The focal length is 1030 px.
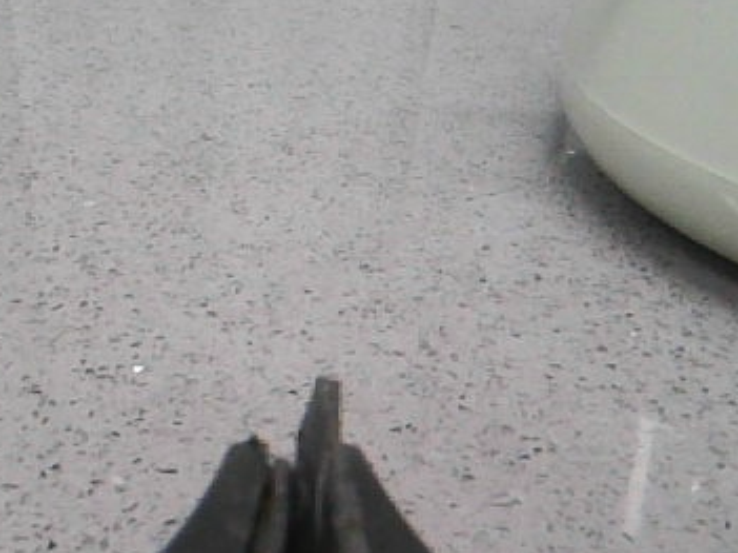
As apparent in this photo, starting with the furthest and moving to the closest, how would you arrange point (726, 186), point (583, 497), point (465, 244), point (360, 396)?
1. point (465, 244)
2. point (726, 186)
3. point (360, 396)
4. point (583, 497)

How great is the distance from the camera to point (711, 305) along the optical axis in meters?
0.293

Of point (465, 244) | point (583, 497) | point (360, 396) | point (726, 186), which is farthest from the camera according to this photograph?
point (465, 244)

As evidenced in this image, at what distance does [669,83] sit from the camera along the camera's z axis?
0.942 ft

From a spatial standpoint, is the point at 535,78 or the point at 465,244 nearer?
the point at 465,244

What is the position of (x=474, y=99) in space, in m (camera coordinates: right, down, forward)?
(0.043, -0.072, 0.424)

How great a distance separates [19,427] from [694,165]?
18.6 centimetres

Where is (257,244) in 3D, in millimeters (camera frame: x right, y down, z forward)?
(-32, -9, 295)

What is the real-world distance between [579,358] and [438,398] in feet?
0.142

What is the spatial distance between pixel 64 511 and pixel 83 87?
0.232 metres

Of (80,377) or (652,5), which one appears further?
(652,5)

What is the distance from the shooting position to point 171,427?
0.720ft

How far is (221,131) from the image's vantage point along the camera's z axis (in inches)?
14.34

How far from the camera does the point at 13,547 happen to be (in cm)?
18.5

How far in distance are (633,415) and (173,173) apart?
0.541 feet

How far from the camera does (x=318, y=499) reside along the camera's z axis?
0.368 feet

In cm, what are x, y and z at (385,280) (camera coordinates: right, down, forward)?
(0.5, 0.1, 28.6)

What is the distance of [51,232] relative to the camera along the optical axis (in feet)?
0.942

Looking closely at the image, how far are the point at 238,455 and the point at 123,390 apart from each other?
117 millimetres

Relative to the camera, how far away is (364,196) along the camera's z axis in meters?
0.331

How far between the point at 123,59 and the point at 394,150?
12.8cm

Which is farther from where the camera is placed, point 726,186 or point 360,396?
point 726,186

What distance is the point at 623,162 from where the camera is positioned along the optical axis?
0.309 meters
